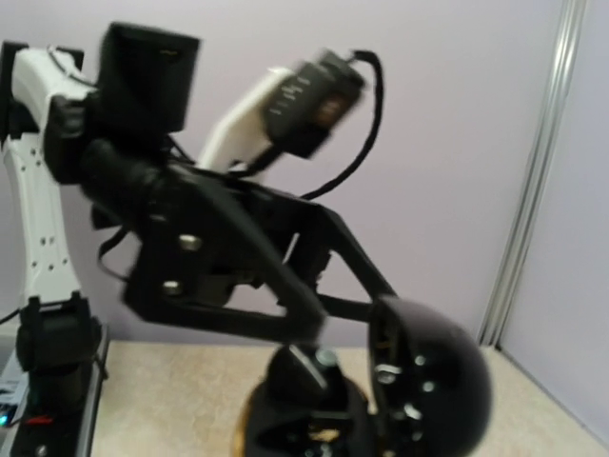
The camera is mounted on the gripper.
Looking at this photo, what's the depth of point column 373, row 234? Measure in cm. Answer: 82.6 cm
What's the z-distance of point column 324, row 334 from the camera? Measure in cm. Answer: 85.7 cm
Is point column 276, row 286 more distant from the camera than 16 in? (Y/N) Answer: N
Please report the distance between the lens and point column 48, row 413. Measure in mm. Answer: 502 mm
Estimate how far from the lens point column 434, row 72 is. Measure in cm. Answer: 76.3 cm
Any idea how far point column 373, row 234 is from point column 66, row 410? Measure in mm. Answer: 545 mm
